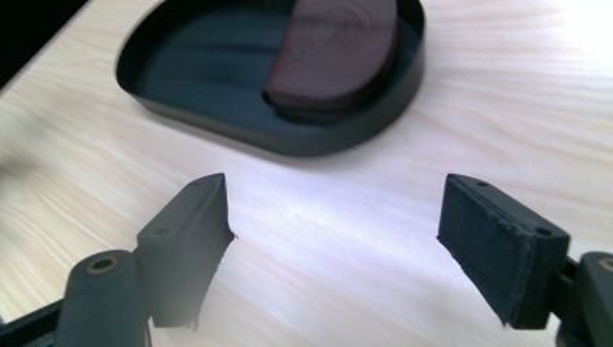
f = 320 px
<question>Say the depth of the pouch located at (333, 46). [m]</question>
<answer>0.215 metres</answer>
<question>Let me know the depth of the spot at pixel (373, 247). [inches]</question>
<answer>6.8 inches</answer>
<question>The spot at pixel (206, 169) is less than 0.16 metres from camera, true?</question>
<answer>no</answer>
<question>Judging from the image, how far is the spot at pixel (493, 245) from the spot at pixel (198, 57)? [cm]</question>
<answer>30.9 centimetres</answer>
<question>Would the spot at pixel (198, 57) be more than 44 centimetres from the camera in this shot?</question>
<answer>no</answer>
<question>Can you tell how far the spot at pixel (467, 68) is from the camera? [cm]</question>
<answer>20.6 centimetres</answer>
